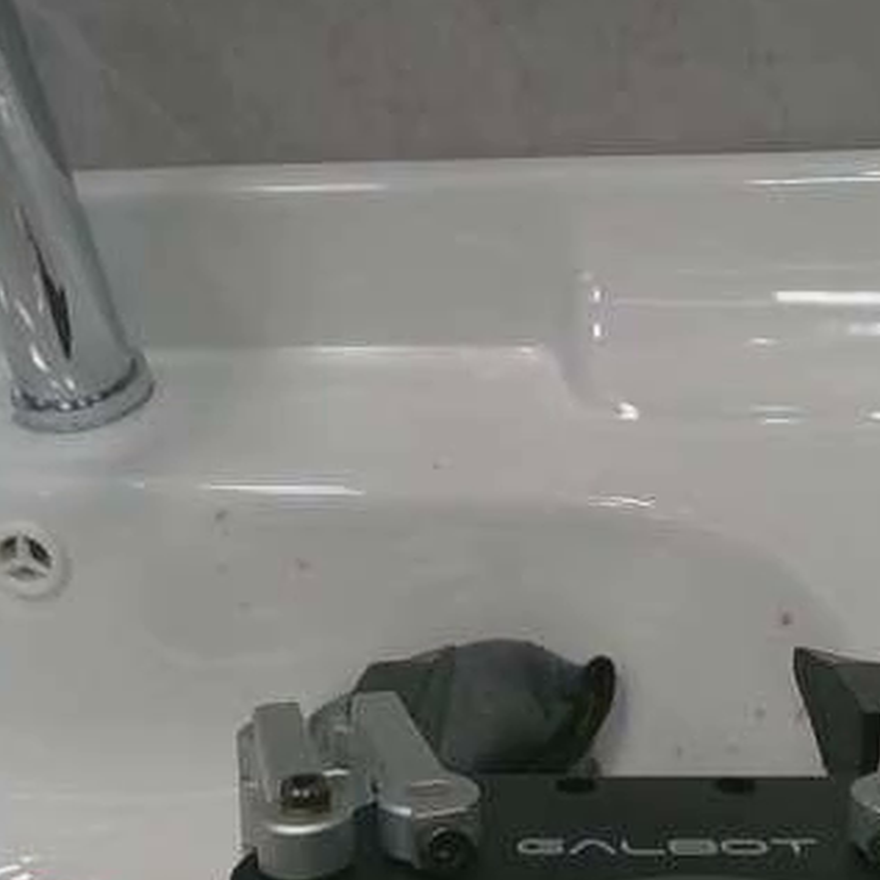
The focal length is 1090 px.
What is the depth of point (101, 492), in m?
0.362
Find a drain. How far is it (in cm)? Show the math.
Location: (29, 564)
Edges: (29, 523), (29, 598)
Span in the image = 598 - 523 = 75 px
Real span ≈ 2.7 cm
Depth = focal length × real span / span in the image = 1090 × 2.7 / 75 = 39.2 cm
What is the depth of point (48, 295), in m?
0.367
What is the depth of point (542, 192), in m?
0.401
